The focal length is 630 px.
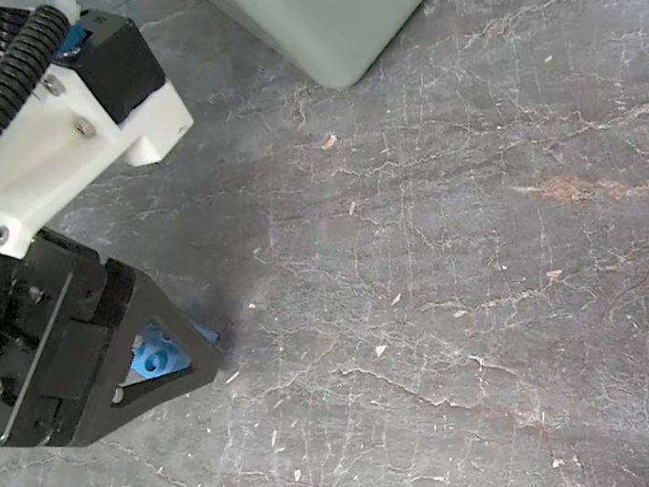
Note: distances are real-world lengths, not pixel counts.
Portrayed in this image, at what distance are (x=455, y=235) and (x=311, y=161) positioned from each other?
0.094 m

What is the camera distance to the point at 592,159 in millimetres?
286

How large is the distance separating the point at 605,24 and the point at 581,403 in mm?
177

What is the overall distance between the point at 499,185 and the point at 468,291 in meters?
0.052

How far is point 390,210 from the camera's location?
0.330 meters

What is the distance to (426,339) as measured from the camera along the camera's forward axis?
29.7 centimetres

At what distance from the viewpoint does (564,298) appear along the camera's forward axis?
27.1 centimetres

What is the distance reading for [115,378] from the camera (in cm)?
27.5

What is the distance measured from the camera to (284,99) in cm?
38.5

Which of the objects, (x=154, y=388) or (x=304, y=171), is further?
(x=304, y=171)

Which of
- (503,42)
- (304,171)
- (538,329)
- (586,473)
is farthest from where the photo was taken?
(304,171)

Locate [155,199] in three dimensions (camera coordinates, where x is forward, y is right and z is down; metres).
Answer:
(0.406, -0.089, -0.020)

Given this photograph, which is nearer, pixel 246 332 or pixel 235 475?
pixel 235 475

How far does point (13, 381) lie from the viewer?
25.5 cm

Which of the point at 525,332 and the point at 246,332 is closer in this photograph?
the point at 525,332

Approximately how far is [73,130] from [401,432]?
170 mm

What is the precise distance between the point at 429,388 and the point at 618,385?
87 millimetres

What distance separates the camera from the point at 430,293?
0.304 m

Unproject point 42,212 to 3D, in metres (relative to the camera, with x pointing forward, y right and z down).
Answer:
(0.270, -0.097, -0.008)

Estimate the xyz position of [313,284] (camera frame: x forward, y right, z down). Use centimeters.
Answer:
(33.7, -0.3, 2.0)

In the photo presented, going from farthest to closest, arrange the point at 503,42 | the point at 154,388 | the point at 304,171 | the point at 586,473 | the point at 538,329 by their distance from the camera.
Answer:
the point at 304,171
the point at 503,42
the point at 154,388
the point at 538,329
the point at 586,473

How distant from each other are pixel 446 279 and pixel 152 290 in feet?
0.413

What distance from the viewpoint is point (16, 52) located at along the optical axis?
0.220m
